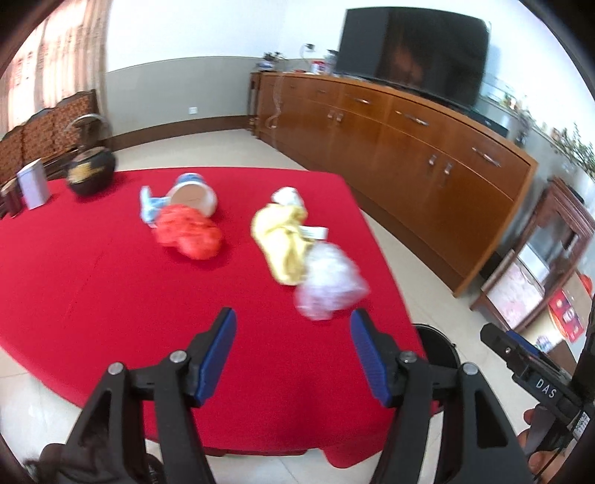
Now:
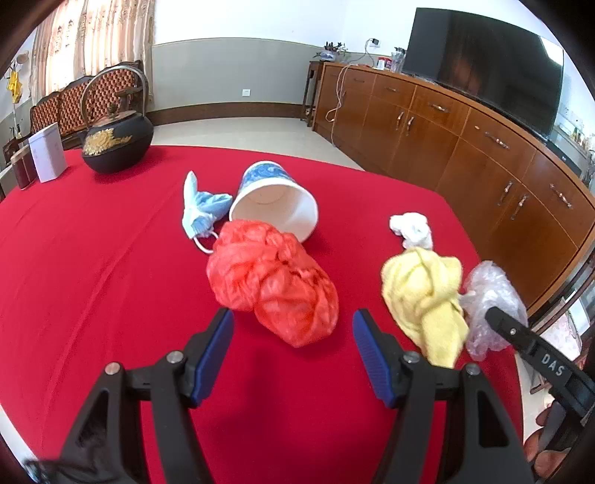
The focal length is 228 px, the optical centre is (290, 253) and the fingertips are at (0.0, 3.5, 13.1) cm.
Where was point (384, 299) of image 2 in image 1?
[253, 237]
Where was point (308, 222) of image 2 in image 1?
[211, 204]
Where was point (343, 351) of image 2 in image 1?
[227, 266]
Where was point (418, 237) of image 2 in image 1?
[287, 201]
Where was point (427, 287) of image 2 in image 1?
[267, 222]
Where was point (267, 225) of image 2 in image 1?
[183, 205]
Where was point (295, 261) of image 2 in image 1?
[193, 219]
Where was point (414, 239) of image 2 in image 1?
[284, 203]
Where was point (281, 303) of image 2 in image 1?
[185, 236]
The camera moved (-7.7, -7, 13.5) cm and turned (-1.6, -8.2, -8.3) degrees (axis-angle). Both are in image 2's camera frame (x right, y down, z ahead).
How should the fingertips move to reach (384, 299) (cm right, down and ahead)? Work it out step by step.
Match in image 1: (253, 237)
Lens distortion: too large to triangulate
Depth by eye ≈ 17.4 cm
Right of the camera ≈ 7.8 cm
Down from the camera ≈ 3.7 cm
Offset = (right, down, depth) - fingertips = (7.8, 3.7, 17.4) - (0.0, 3.5, 13.1) = (7.8, 0.2, 4.3) cm
If I closed now, would that point be between the fingertips? no
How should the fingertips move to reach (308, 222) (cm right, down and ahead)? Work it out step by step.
Match in image 1: (211, 204)
Lens distortion: too large to triangulate
Depth by eye ≈ 20.3 cm
Right of the camera = (x - centre x) * depth / focal length = (308 - 290) * 20.3 / 228 = 1.6 cm
Down from the camera = (y - centre y) * depth / focal length = (222 - 253) * 20.3 / 228 = -2.8 cm
Offset = (right, down, depth) - fingertips = (1.6, -2.8, 20.3) - (0.0, 3.5, 13.1) = (1.6, -6.3, 7.2) cm
If I closed now, would that point be between the fingertips? no
